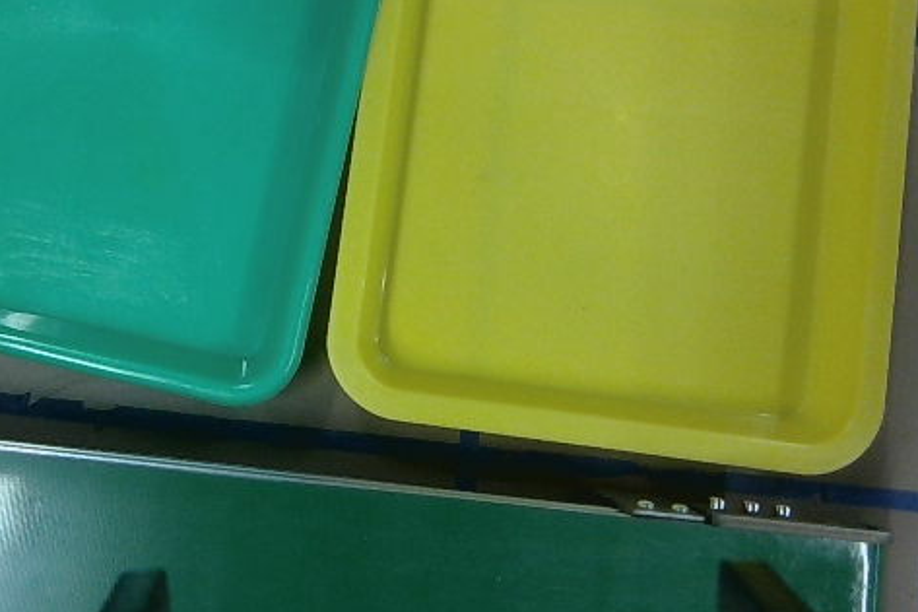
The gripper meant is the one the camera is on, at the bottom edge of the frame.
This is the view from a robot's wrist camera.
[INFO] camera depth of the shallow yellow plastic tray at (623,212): 0.450 meters
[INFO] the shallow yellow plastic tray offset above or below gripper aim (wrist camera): Up by 0.049 meters
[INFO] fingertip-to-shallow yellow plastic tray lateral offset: Right by 0.113 meters
